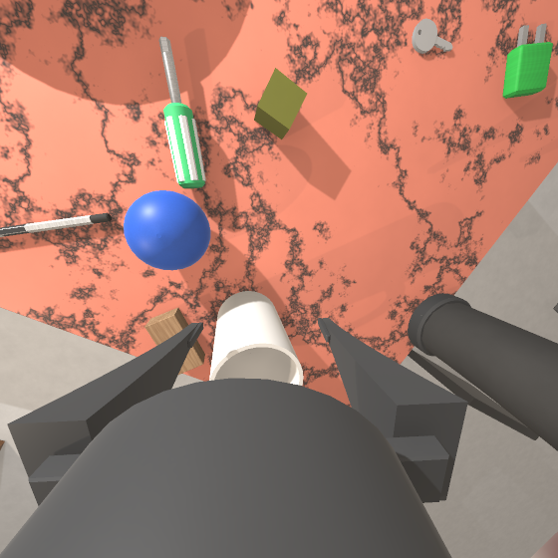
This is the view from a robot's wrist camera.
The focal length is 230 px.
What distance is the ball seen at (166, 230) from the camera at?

Estimated at 16.7 centimetres.

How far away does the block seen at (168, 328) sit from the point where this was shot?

Estimated at 23.6 centimetres.

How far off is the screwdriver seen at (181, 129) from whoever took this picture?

It's roughly 18.7 centimetres from the lens.

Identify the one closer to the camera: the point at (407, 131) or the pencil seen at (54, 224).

That would be the pencil seen at (54, 224).

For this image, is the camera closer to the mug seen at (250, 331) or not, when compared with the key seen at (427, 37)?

Yes

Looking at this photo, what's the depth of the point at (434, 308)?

Roughly 29.9 centimetres.

